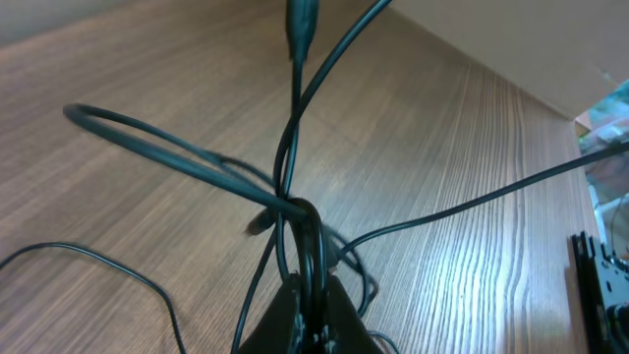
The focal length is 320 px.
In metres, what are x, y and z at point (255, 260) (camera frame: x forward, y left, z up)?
(0.299, 0.056, -0.077)

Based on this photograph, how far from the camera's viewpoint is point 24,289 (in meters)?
0.23

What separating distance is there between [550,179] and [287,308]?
0.65m

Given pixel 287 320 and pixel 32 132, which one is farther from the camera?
pixel 32 132

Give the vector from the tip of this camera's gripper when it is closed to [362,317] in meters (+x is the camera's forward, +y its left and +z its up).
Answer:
(0.207, -0.046, -0.099)

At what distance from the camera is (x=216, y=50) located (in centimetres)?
44.9

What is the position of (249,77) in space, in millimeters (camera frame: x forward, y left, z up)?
(440, 91, 139)

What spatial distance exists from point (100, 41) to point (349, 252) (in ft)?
1.27

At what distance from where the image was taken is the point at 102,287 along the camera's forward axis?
9.65 inches

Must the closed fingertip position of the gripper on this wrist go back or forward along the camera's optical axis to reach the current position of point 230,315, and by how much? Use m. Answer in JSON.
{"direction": "forward", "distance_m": 0.170}

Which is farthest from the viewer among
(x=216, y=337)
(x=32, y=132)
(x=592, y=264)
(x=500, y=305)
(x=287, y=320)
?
(x=592, y=264)

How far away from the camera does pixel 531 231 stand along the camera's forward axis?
0.46 m

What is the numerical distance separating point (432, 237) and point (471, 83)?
43.2 centimetres

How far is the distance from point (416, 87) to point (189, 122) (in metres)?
0.41

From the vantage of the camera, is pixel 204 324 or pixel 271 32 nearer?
pixel 204 324

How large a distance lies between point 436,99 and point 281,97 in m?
0.30

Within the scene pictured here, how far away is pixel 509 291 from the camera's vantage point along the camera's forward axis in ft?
1.25

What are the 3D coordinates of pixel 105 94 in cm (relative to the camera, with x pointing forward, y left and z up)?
(34.5, 22.9, 9.1)

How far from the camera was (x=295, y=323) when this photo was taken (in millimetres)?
67

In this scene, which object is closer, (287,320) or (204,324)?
(287,320)

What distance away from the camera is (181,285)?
0.27 metres

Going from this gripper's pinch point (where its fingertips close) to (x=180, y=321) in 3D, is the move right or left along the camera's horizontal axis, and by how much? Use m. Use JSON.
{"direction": "left", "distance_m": 0.106}

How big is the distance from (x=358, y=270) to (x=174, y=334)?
176 millimetres

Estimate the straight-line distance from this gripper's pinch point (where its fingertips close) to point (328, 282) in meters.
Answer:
0.01

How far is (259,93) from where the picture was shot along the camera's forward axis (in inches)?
16.86

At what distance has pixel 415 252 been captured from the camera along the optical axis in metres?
0.37

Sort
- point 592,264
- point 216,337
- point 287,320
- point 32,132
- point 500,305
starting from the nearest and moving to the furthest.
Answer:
point 287,320, point 216,337, point 32,132, point 500,305, point 592,264
